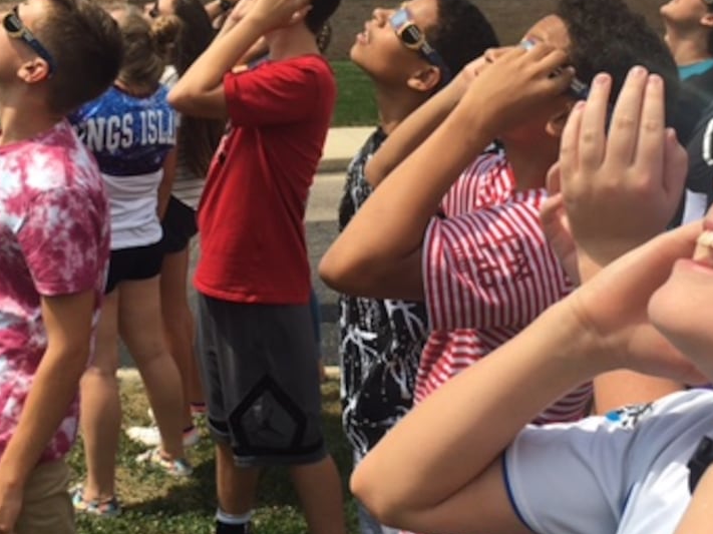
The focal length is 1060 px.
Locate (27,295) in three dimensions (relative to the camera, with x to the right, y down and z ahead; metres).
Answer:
(-0.86, 0.07, 2.78)

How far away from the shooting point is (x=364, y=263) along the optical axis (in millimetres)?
2168

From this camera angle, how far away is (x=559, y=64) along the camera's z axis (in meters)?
2.09

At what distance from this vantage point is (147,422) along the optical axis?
215 inches

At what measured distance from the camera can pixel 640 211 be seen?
1540 mm

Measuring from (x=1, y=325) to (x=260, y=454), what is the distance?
1.26 metres

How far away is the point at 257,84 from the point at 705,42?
9.59 ft

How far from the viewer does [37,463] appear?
2759mm

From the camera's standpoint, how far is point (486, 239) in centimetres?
212

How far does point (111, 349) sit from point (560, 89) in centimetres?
297

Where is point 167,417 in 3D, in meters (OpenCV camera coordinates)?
(-0.85, 0.68, 4.82)

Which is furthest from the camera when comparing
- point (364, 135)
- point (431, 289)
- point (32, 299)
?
point (364, 135)

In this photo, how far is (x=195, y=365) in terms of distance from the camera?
18.7 ft

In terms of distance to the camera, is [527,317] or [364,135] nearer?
[527,317]

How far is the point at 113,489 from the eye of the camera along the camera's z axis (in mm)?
4545

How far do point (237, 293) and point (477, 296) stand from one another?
5.89ft

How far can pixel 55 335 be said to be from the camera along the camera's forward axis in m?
2.66

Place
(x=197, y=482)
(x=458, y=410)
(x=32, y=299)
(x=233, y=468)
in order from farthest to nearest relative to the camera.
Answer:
(x=197, y=482)
(x=233, y=468)
(x=32, y=299)
(x=458, y=410)

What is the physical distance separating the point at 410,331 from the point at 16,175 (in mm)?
1112

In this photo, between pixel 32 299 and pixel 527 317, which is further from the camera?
pixel 32 299

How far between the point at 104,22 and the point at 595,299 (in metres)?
2.10

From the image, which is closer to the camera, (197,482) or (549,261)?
(549,261)

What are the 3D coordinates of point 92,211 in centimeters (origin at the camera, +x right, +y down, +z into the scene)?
(-68, -14, 274)
